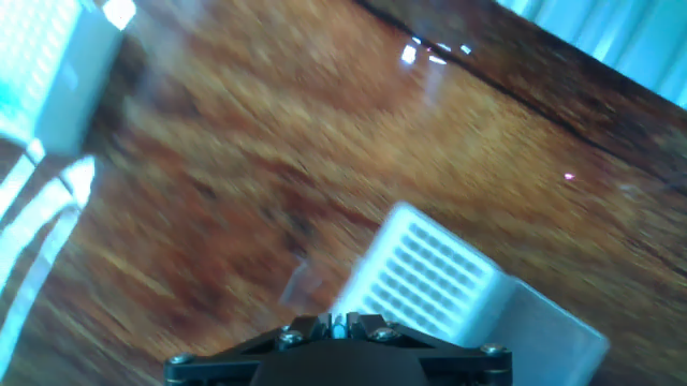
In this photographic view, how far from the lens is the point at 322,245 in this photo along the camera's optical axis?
41.8cm

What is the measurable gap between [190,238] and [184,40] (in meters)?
0.176

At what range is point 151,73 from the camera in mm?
433

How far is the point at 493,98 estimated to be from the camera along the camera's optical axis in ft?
1.379

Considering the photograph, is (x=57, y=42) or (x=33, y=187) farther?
(x=33, y=187)

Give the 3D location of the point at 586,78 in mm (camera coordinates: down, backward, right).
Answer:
(-94, -418, 206)

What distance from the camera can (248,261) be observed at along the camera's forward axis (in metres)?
0.420

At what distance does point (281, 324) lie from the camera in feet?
1.362

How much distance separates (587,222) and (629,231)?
0.035m

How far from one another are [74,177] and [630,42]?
1.634 ft

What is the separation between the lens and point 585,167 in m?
0.414

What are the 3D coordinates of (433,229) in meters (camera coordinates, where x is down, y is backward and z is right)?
(0.031, -0.361, 0.064)

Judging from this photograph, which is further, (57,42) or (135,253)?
(135,253)

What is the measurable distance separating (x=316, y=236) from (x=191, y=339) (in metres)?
0.138

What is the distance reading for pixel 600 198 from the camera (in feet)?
1.351

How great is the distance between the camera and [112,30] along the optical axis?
42.1cm

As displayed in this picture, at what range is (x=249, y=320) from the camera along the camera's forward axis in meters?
0.416

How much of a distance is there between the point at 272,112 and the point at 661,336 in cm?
37.9

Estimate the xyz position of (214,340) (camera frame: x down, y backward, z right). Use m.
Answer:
(0.130, -0.416, -0.113)

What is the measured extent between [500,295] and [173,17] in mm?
373

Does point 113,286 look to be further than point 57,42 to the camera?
Yes
